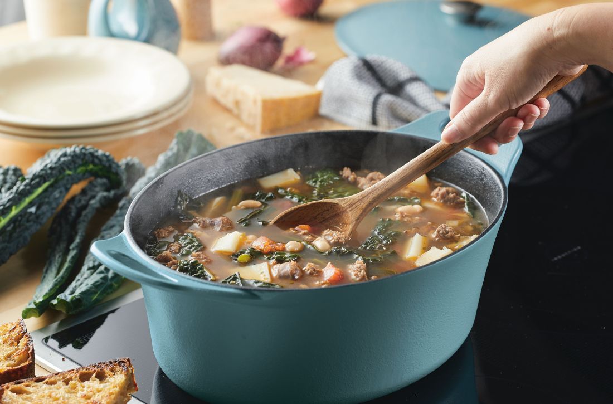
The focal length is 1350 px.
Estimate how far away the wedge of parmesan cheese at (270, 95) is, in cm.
143.1
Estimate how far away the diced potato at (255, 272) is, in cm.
107.3
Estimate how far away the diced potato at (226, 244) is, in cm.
110.6
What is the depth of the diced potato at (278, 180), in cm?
118.6
